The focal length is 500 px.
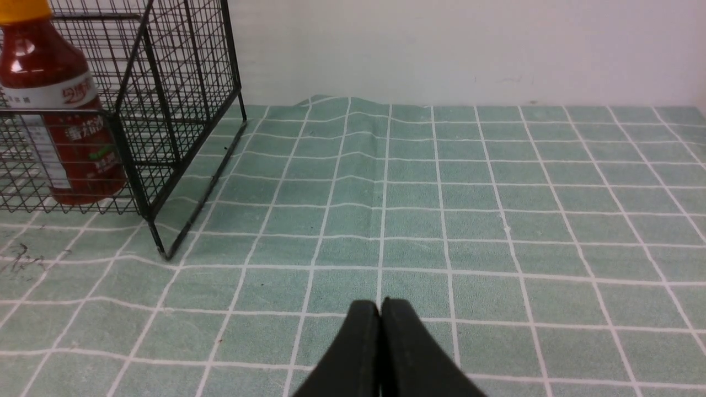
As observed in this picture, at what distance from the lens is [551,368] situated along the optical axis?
0.946 feet

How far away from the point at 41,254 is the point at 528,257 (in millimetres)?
361

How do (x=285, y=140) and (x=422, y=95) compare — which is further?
(x=422, y=95)

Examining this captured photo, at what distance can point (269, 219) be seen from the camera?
40.8cm

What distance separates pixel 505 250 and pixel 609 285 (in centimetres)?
7.2

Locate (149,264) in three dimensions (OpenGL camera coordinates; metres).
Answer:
(-0.155, -0.042, -0.364)

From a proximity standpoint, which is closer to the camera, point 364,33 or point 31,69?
point 31,69

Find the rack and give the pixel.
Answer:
(181, 82)

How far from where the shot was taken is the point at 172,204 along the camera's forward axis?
0.423 m

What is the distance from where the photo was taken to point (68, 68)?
1.031ft

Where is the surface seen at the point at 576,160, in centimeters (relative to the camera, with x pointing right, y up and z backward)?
(20.1, 4.4, -47.3)

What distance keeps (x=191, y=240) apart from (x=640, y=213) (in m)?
0.357

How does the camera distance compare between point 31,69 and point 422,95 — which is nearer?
point 31,69

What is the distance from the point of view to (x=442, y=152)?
489mm

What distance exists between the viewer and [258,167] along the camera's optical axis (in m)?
0.472

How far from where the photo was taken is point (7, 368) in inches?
11.55

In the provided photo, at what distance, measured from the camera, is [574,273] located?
35.1 centimetres

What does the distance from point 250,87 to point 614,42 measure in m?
0.396
